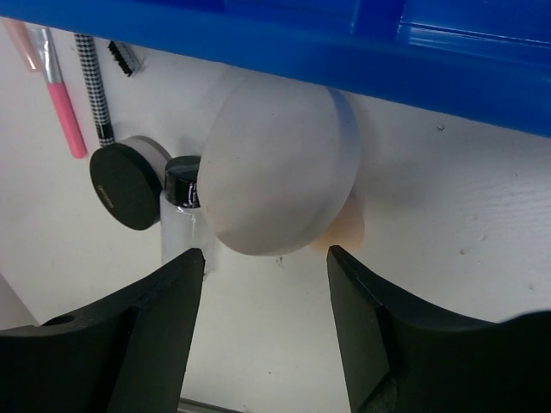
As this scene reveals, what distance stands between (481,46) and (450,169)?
5.2 centimetres

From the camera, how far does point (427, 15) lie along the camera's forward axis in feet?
0.400

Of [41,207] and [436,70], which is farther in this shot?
[41,207]

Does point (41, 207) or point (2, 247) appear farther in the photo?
point (2, 247)

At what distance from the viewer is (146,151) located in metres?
0.223

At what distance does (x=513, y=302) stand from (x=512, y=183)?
63mm

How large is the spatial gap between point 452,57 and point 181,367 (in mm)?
116

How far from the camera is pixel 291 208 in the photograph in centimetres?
14.2

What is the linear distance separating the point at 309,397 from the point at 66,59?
321 mm

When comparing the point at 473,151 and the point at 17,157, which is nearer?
the point at 473,151

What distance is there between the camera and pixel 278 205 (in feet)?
0.474

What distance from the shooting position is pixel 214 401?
0.381 m

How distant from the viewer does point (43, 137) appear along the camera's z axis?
0.294m

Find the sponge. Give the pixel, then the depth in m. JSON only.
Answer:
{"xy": [281, 163], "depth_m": 0.141}

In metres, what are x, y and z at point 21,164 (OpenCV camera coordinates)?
(-0.256, -0.044, 0.337)

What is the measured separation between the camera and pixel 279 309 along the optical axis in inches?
9.91

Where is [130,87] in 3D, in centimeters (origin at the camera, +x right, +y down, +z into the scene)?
(-9.5, -7.9, 21.9)

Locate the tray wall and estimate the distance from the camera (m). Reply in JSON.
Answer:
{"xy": [344, 43], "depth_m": 0.070}

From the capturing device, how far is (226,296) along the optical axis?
0.276 meters
